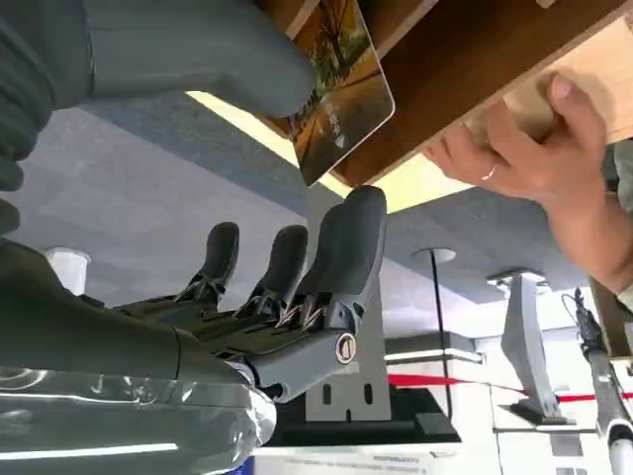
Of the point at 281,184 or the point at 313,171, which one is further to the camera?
the point at 281,184

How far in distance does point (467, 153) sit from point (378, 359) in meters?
0.883

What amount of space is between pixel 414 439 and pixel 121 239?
215.3cm

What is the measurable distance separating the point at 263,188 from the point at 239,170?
0.613 feet

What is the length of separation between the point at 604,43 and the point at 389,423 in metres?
0.938

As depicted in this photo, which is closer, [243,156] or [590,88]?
[590,88]

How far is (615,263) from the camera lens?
1.706 feet

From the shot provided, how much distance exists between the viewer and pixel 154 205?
7.177 feet

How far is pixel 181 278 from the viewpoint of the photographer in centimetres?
324.5

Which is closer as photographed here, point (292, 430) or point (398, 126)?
point (398, 126)

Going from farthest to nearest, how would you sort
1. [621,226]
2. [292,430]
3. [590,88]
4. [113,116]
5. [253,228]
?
1. [253,228]
2. [113,116]
3. [292,430]
4. [621,226]
5. [590,88]

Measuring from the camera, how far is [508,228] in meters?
2.628

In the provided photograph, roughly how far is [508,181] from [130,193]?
2.033 m

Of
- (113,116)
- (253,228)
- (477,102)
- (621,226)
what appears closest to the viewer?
(477,102)

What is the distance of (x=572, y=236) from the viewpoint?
46.6 cm

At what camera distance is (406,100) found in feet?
0.521

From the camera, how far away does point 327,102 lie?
152mm

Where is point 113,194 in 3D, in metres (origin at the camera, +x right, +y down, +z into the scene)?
(-0.987, -0.209, 2.079)

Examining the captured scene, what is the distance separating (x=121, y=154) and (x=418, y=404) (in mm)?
1503

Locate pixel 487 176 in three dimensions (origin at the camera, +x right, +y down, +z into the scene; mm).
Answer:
(138, -49, 344)

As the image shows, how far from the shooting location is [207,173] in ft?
6.380

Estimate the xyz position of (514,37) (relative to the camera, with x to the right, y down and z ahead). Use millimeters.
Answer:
(58, -58, 123)

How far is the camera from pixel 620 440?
1.455m
